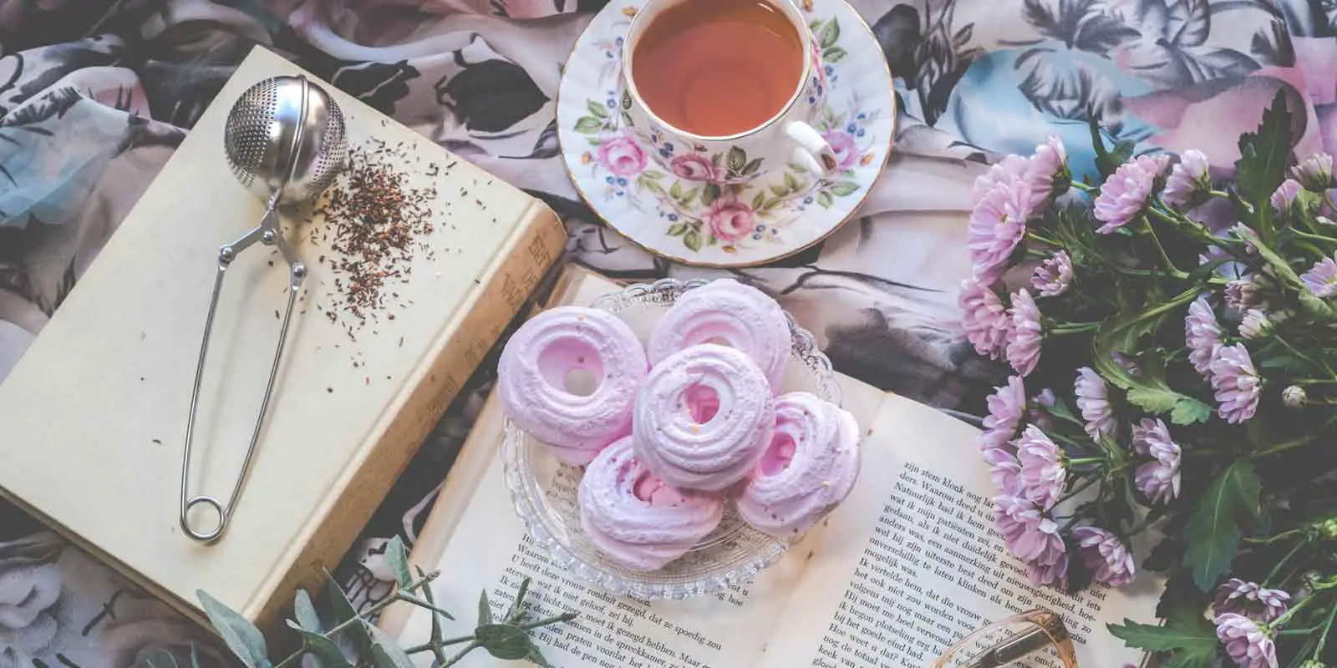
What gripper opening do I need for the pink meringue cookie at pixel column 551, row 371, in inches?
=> ~2.4 in
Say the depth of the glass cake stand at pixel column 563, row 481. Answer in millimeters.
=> ~722 mm
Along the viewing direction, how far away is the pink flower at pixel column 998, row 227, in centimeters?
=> ~67.0 cm
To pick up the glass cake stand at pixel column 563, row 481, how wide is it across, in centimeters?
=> ~13.6 cm
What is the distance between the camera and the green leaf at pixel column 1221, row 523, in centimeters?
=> ~63.4 cm
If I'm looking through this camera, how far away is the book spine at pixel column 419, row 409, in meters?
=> ~0.711 m
